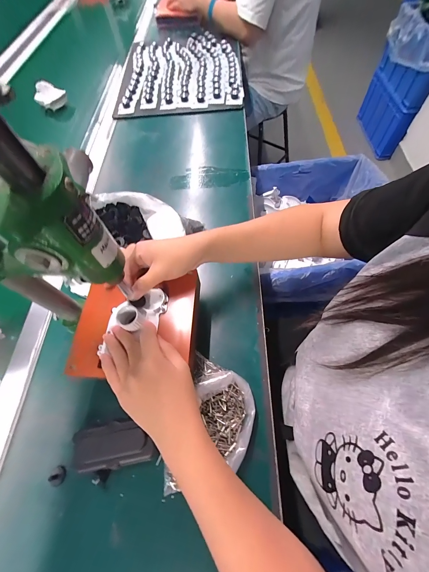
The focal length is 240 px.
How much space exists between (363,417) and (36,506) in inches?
15.13

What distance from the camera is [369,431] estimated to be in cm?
20.9

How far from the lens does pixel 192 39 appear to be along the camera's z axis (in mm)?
750

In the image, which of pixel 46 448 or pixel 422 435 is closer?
pixel 422 435

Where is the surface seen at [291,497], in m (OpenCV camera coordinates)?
(0.142, 0.392, 0.446)

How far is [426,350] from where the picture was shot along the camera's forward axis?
0.640 feet

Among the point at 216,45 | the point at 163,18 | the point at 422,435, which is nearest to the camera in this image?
the point at 422,435

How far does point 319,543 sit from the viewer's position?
1.302ft

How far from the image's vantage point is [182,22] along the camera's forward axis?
2.770 ft

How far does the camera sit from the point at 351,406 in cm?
23.8

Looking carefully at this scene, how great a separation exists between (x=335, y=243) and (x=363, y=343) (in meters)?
0.178

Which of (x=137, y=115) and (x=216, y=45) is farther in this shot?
(x=216, y=45)

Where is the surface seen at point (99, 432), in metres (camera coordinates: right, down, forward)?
(-0.143, 0.183, 0.300)

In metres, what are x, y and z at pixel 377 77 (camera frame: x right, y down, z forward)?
(0.891, -1.140, 1.317)

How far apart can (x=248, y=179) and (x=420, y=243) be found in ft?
1.213

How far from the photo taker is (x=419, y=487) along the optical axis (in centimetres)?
16.7

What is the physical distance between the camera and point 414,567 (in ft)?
0.494

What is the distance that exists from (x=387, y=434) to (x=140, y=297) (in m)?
0.285

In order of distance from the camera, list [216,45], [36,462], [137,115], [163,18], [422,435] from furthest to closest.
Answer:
[163,18]
[216,45]
[137,115]
[36,462]
[422,435]

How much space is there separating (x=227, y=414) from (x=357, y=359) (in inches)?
6.80

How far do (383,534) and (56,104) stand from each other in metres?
0.985

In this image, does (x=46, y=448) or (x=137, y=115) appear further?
(x=137, y=115)

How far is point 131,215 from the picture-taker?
1.494ft
